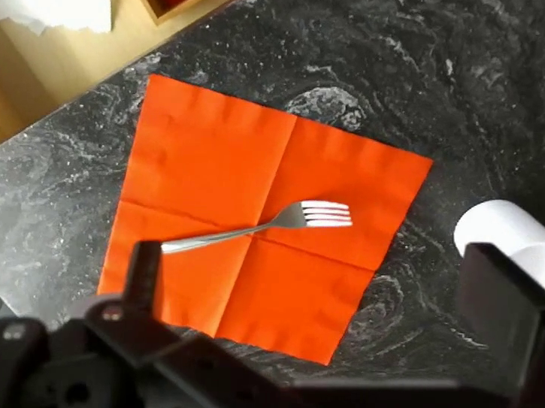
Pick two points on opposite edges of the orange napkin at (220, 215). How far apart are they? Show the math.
Real size: about 25.2 cm
Opposite edges: (123, 187), (380, 263)
Size in the image = sqrt((380 - 123)^2 + (263 - 187)^2) = 268 px
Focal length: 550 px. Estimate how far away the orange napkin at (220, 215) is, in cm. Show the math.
Depth = focal length * real size / size in the image = 550 * 25.2 / 268 = 51.7 cm
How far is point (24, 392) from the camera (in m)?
0.096
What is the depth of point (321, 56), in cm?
44.3
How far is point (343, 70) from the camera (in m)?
0.447
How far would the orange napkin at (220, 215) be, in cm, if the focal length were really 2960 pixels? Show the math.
Depth = focal length * real size / size in the image = 2960 * 25.2 / 268 = 278.3 cm
